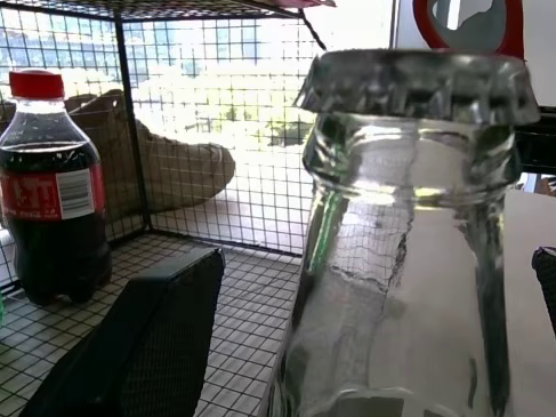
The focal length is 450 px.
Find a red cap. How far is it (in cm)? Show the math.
Position in the image: (32, 82)
Endpoints: (37, 70), (37, 98)
Apparent size = 98 - 70 = 28 px
Physical size ≈ 1.7 cm
Distance from the camera = focal length × physical size / apparent size = 450 × 1.7 / 28 = 27.3 cm
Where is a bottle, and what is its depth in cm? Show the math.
Position in the image: (47, 159)
Endpoints: (30, 70), (71, 298)
Apparent size = √((71 - 30)² + (298 - 70)²) = 232 px
Physical size ≈ 15.2 cm
Distance from the camera = focal length × physical size / apparent size = 450 × 15.2 / 232 = 29.5 cm
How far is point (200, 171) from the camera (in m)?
0.525
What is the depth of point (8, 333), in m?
0.282
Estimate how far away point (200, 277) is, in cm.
8.3
